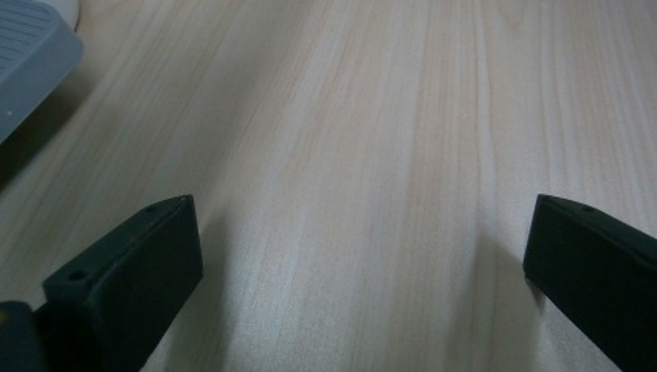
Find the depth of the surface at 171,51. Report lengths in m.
0.136 m

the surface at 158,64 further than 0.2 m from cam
no

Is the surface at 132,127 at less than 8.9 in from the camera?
yes

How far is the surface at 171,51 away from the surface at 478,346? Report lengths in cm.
15.0 cm

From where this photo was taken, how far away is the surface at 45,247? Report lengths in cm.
9.9 cm

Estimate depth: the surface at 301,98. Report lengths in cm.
12.7 cm

